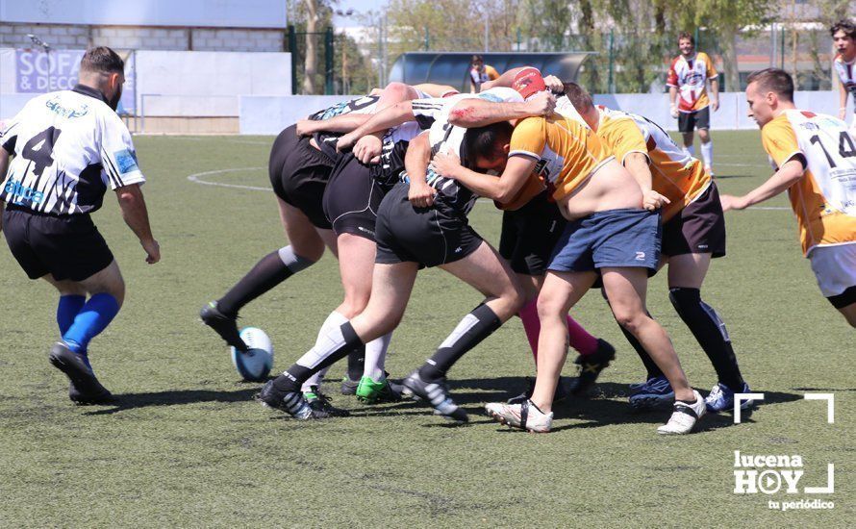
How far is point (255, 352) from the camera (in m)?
12.937
